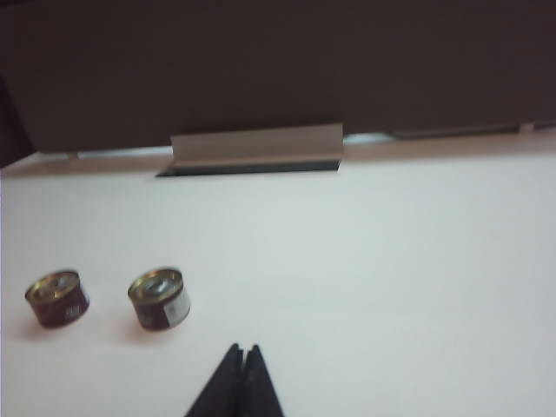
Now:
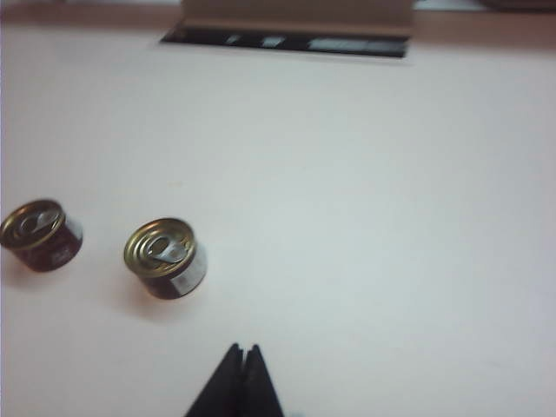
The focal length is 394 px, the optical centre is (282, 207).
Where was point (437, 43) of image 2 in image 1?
[361, 160]
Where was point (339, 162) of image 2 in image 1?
[293, 233]
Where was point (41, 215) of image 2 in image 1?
[62, 280]
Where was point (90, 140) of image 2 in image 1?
[97, 241]
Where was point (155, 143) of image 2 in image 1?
[151, 237]
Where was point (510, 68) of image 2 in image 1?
[412, 169]
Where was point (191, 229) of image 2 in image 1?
[181, 274]
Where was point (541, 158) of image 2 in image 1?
[436, 216]
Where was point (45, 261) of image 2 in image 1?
[60, 315]
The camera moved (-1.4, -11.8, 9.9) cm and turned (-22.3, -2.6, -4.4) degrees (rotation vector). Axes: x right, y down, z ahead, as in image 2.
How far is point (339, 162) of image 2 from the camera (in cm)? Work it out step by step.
Match in image 1: (293, 233)
Lens distortion: small
Corrected for the turn = (293, 233) rotated by (22.3, 2.6, 4.4) degrees = (316, 77)
Disparity in y = 77 − 162 = -85 px
Pixels from centre = 77 − 207 = -130 px
Depth = (focal length × move down − pixels from centre × move ahead) ÷ disparity = (394 × (-11.8) − (-130) × 9.9) ÷ (-85) = (-4649.2 − (-1287)) ÷ (-85) = -3362.2 ÷ (-85) = 39.6 cm
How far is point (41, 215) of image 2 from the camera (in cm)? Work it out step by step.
Match in image 1: (62, 280)
Lens distortion: small
Corrected for the turn = (62, 280) rotated by (22.3, 2.6, 4.4) degrees = (83, 108)
Disparity in y = 108 − 215 = -107 px
Pixels from centre = 108 − 207 = -99 px
Depth = (focal length × move down − pixels from centre × move ahead) ÷ disparity = (394 × (-11.8) − (-99) × 9.9) ÷ (-107) = (-4649.2 − (-980.1)) ÷ (-107) = -3669.1 ÷ (-107) = 34.3 cm
